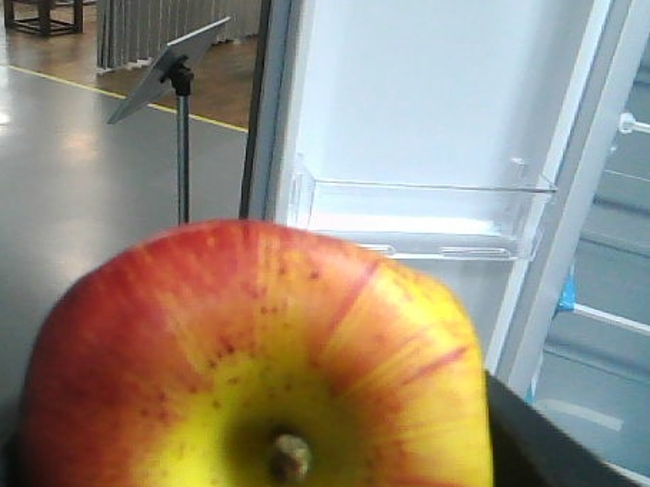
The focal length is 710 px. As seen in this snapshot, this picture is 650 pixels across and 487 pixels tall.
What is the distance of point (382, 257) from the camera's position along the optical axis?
100 mm

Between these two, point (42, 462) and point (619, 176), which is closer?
point (42, 462)

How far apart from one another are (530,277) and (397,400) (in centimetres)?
83.1

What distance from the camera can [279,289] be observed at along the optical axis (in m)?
0.093

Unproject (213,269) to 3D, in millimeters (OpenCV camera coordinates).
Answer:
(-15, 3, 92)

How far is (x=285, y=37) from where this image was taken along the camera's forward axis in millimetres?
703

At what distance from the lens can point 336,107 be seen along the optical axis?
0.736 m

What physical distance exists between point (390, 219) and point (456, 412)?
71.1 cm

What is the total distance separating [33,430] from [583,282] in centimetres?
146.4

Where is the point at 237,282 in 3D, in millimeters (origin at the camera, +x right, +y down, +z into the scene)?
(-11, 5, 92)

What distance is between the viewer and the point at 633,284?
141.5 cm

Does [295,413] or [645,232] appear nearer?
[295,413]

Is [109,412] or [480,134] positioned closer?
[109,412]

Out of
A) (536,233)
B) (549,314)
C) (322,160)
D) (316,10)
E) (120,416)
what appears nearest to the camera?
(120,416)

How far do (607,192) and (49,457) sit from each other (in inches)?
54.86

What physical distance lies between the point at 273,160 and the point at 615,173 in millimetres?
838

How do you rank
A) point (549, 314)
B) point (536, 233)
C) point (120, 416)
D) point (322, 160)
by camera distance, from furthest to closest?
point (549, 314), point (536, 233), point (322, 160), point (120, 416)

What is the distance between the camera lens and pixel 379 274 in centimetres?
9.6

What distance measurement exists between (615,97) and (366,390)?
2.681 ft

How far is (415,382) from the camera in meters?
0.092

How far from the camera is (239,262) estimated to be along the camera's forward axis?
0.093m

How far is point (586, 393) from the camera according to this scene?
1.529m

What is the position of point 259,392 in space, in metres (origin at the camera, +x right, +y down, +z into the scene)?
(-0.009, 0.019, 0.092)
